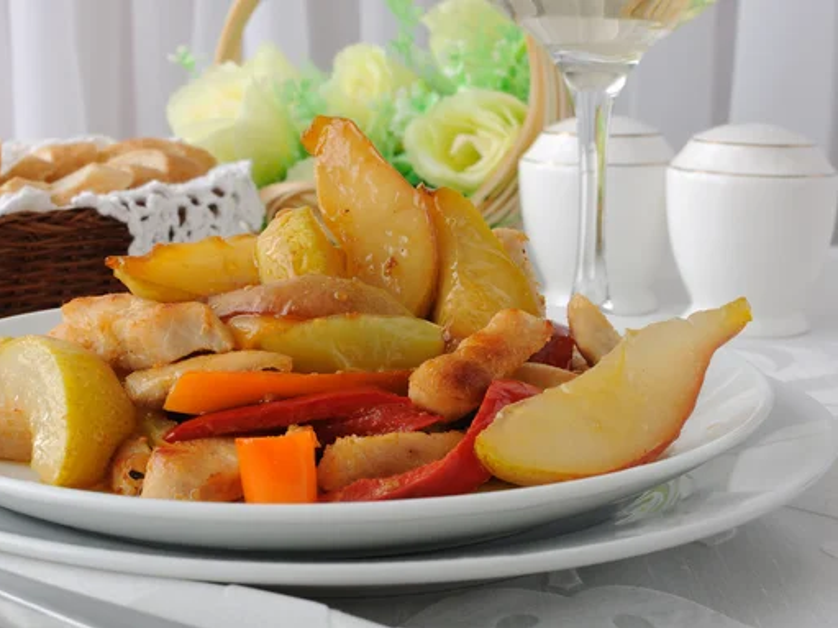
Estimate the distance from the camera to the grilled chicken piece at (141, 330). (in centimeters) Reply in plain English.
From the lens, the grilled chicken piece at (141, 330) is about 45.5 cm away.
Please verify whether the lens is less than 110 cm from the salt shaker at (751, 222). (Y/N)
Y.
What is the distance between the camera and the bread slice at (91, 182) in centimeters? Reply in plain English.
From the lens, the bread slice at (91, 182) is about 69.8 cm away.
Estimate, in the real 3D scene, the distance from the caramelized pear wedge at (610, 404) to the sliced carrot at (271, 387). (in centimeters) Reply in plain English.
The caramelized pear wedge at (610, 404) and the sliced carrot at (271, 387) sit about 8.0 cm from each other.
